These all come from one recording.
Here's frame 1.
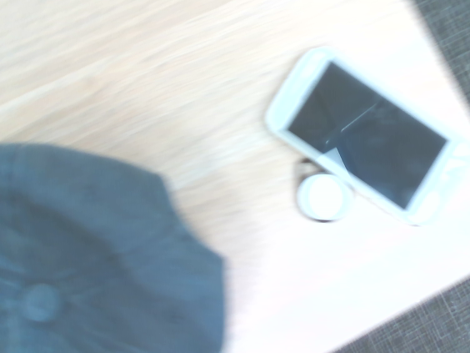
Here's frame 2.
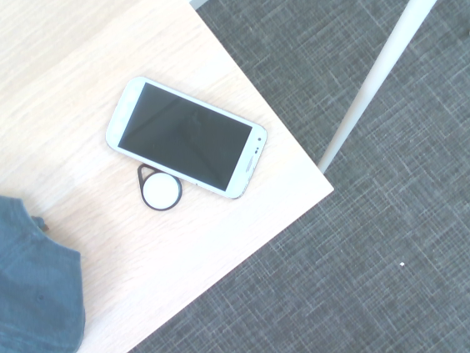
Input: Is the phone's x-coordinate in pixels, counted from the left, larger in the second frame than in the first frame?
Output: no
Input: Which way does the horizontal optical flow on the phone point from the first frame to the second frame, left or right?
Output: left
